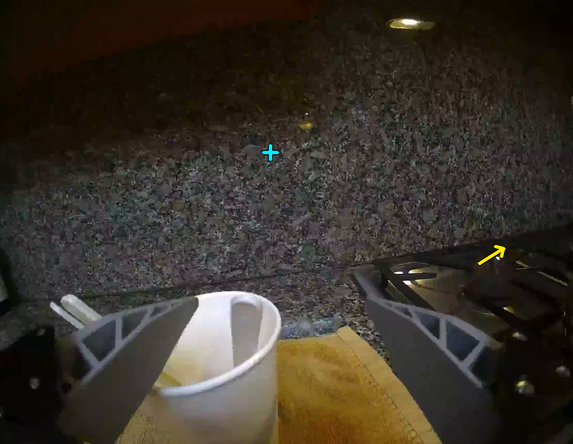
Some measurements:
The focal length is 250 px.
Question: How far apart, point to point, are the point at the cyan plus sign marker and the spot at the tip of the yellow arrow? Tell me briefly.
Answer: Straight line: 18.0 in.

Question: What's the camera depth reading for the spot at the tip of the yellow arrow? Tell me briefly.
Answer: Somewhere near 16.1 in.

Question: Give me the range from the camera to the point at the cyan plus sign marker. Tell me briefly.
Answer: The camera is 17.2 in from the point at the cyan plus sign marker.

